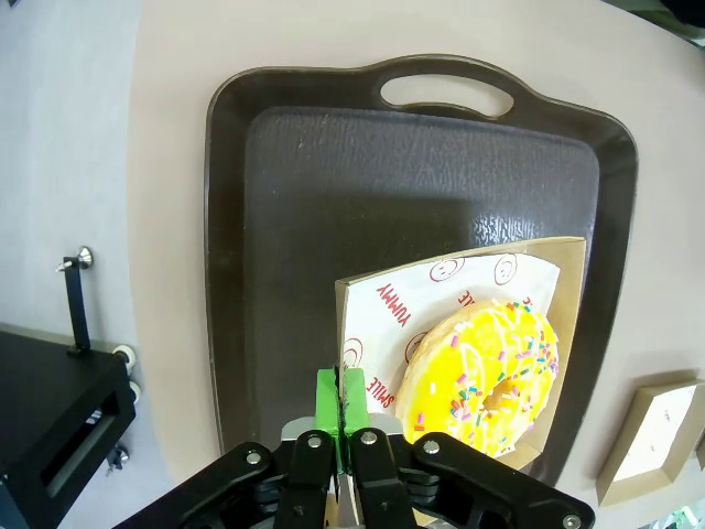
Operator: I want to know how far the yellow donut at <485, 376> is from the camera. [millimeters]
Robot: 165 millimeters
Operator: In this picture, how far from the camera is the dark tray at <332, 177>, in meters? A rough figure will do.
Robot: 0.25 meters
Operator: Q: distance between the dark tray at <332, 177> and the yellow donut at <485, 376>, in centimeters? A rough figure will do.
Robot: 15 centimeters
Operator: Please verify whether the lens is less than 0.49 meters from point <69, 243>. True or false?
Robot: False
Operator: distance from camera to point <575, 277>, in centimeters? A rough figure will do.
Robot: 19 centimeters
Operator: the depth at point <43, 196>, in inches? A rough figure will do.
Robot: 41 inches
